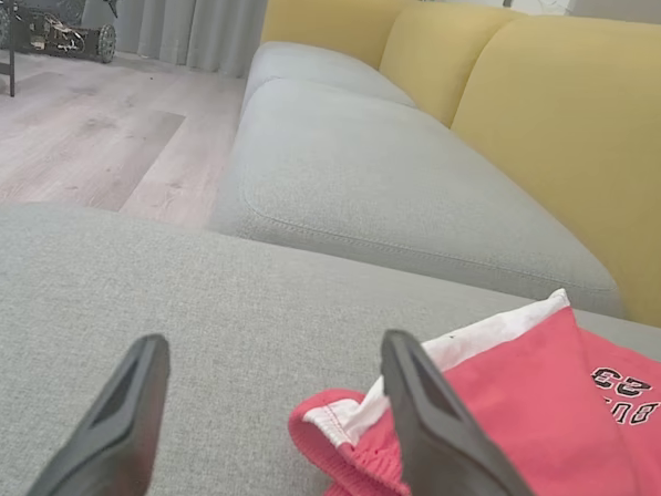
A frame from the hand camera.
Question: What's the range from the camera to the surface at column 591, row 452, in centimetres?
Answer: 25.0 centimetres.

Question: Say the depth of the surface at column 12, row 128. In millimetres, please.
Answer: 1689 millimetres or so.

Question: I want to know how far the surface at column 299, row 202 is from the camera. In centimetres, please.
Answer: That's 69.9 centimetres.

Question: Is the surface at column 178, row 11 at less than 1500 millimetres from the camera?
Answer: no

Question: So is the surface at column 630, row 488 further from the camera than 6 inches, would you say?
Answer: yes

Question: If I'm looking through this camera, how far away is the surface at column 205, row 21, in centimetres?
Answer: Close to 353.0 centimetres.

